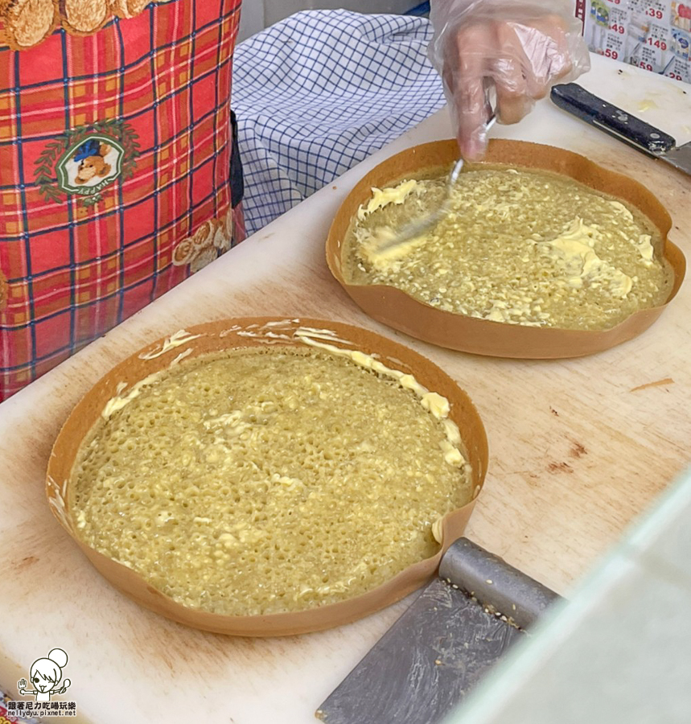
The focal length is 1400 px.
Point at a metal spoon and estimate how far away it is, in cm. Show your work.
Pixel: (433, 215)
Edges: (380, 252), (495, 116)
Span in the image = sqrt((495 - 380)^2 + (252 - 116)^2) = 178 px
Physical span ≈ 14.5 cm
Distance = focal length * physical span / span in the image = 1400 * 14.5 / 178 = 114.0 cm
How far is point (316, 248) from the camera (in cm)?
113.4
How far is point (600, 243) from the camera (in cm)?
110.7
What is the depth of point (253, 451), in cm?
93.4
